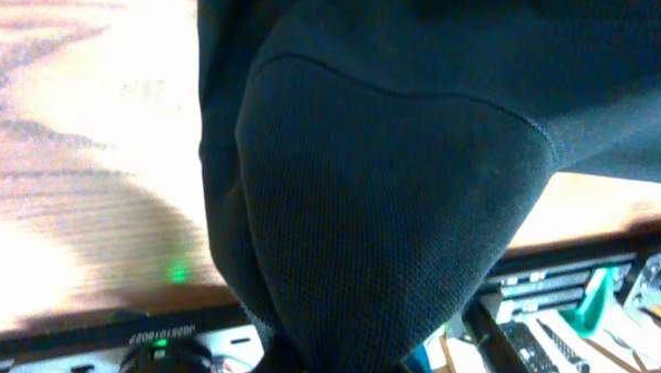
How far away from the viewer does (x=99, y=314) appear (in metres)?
0.27

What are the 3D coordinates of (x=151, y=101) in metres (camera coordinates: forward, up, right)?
(0.201, 0.048, -0.101)

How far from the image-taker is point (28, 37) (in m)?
0.17

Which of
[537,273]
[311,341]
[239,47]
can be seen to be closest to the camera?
[311,341]

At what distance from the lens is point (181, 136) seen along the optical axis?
21.4cm

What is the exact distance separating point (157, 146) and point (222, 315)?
137mm

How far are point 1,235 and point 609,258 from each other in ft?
1.50

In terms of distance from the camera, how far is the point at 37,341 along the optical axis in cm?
26.3

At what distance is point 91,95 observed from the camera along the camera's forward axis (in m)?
0.19

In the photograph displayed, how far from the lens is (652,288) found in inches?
13.01

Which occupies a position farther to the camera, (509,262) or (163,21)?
(509,262)

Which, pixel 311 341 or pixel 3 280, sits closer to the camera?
pixel 311 341

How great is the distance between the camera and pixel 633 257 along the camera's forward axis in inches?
12.45

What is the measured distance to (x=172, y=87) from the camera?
0.654 ft

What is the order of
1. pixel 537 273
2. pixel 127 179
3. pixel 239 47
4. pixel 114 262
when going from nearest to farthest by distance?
1. pixel 239 47
2. pixel 127 179
3. pixel 114 262
4. pixel 537 273

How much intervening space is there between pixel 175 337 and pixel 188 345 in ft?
0.04

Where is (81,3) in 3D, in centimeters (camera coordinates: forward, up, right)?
(17.2, 8.9, -12.1)

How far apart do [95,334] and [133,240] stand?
86mm

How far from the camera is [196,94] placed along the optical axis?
20.3 centimetres

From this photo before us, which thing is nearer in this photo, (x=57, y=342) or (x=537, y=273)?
(x=57, y=342)

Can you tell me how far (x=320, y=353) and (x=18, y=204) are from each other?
0.23m

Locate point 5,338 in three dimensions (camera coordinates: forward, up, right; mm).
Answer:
(265, -112, -241)
